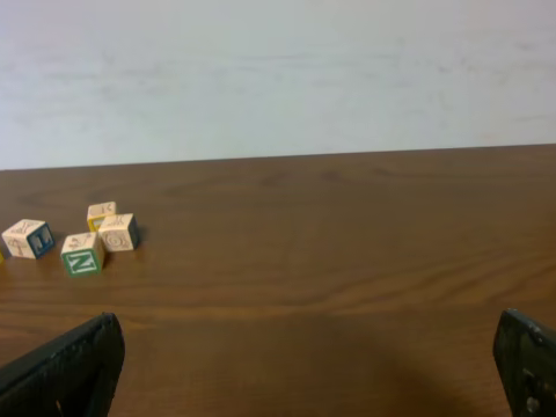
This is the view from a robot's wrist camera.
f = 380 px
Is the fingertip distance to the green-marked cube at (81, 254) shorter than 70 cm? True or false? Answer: True
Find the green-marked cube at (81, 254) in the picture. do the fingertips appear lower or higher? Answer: Lower
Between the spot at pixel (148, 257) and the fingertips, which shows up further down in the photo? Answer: The fingertips
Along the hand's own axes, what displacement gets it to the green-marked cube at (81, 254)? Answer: Left by 21.4 cm / down by 12.0 cm / forward by 23.6 cm
